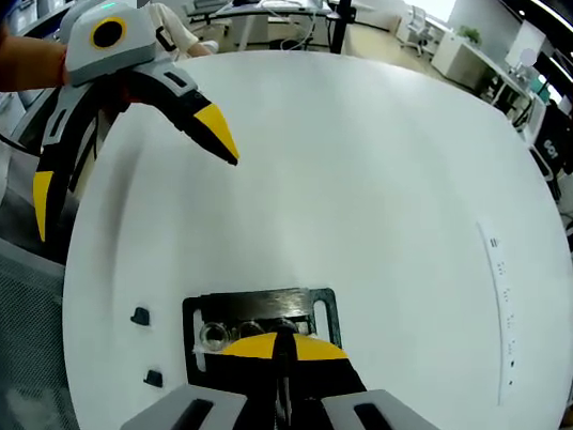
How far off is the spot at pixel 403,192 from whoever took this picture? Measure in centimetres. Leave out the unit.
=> 25.8
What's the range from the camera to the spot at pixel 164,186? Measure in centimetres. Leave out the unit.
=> 23.6
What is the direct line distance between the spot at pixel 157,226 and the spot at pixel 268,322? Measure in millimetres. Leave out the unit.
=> 157
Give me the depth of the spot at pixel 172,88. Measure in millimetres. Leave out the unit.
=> 132
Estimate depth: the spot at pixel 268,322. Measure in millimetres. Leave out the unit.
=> 143
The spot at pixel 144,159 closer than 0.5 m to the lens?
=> yes
